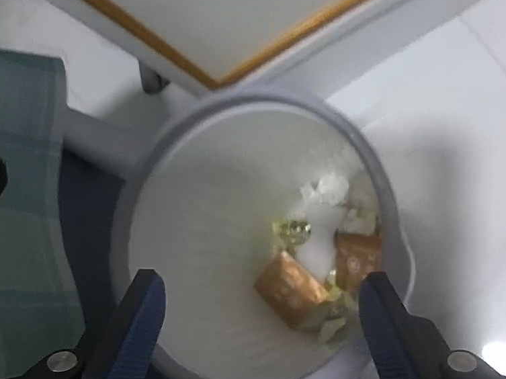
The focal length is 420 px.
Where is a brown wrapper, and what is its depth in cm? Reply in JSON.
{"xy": [287, 288], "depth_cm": 40.2}
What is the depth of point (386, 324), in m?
0.091
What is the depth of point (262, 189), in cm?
38.0
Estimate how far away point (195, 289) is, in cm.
33.7
